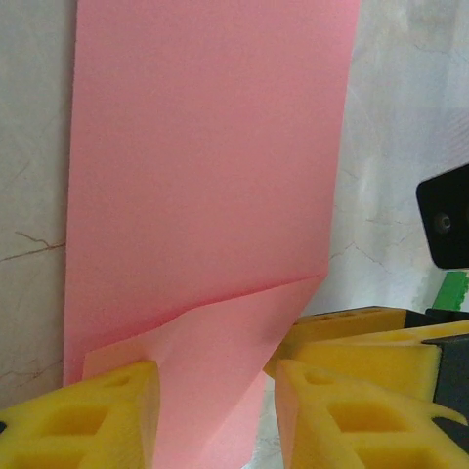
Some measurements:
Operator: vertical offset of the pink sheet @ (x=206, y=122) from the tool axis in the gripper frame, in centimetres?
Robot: 5 cm up
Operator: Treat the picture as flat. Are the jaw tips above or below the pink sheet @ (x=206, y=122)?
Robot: Below
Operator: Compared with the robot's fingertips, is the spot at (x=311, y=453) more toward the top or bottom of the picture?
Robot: Bottom
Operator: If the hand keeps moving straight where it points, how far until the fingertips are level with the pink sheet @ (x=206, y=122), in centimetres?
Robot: About 4 cm
